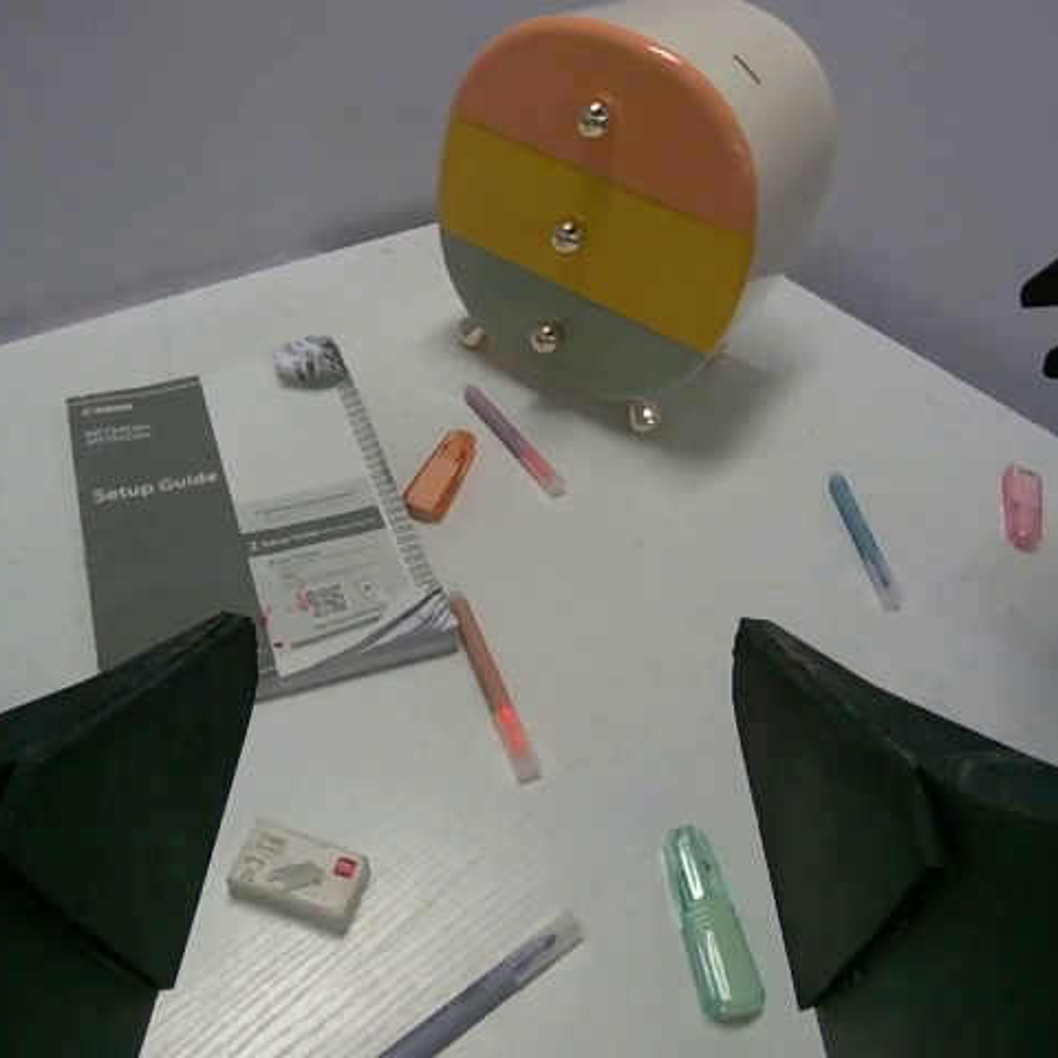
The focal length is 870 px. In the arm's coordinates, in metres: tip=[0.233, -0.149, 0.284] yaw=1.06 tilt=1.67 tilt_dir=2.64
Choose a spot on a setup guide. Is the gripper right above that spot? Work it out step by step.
Setup guide: at (208, 530)
Going straight down, the gripper lands: below the picture
Error right in the picture ≈ -0.141 m
Error up in the picture ≈ 0.266 m
Picture right, in the arm's axes = (cos(yaw), sin(yaw)) = (cos(1.06), sin(1.06)) = (0.489, 0.872)
Picture up, in the arm's axes = (-sin(yaw), cos(yaw)) = (-0.872, 0.489)
Move = error right * picture right + error up * picture up = -0.141 * (0.489, 0.872) + 0.266 * (-0.872, 0.489) = (-0.301, 0.007) m
Goal = tip + move = (0.233, -0.149) + (-0.301, 0.007) = (-0.068, -0.142) m
Distance to move = sqrt((-0.301)^2 + 0.007^2) = 0.301 m
Lined up (within 0.02 m)? 0.301 >= 0.02, so no
